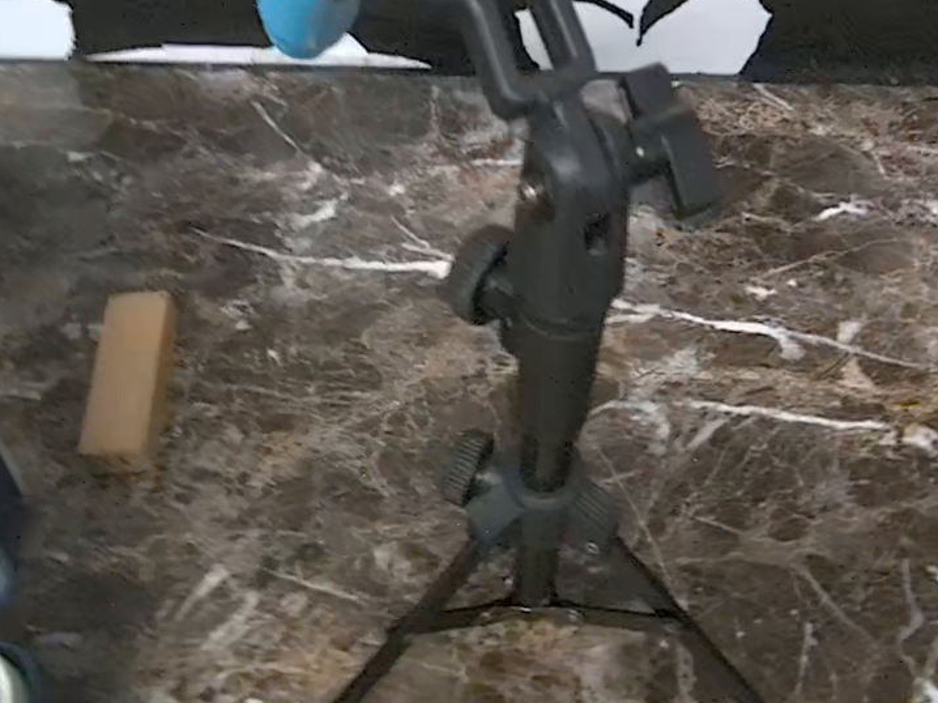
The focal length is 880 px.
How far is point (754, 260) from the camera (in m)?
0.41
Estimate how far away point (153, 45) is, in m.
0.48
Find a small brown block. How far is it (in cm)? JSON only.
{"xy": [140, 322], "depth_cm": 35.9}
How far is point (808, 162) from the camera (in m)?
0.45
